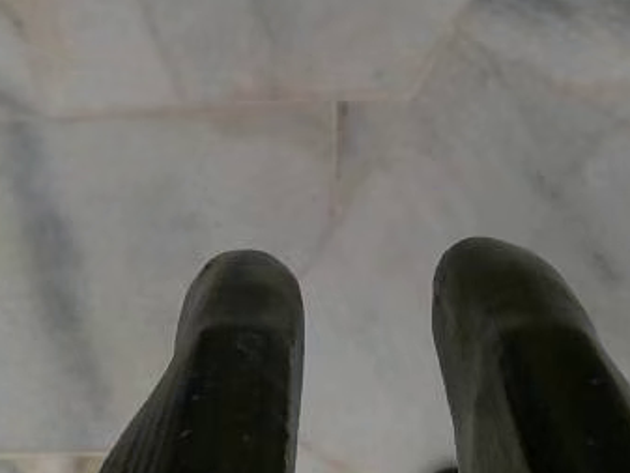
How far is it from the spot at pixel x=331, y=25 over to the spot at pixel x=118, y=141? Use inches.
8.9 in
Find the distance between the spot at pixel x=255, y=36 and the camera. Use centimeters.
70.8 cm
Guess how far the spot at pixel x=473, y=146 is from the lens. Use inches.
26.3 in
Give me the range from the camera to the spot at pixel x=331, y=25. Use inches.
27.6 in
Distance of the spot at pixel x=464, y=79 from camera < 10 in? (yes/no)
no
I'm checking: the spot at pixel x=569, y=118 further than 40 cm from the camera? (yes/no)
yes
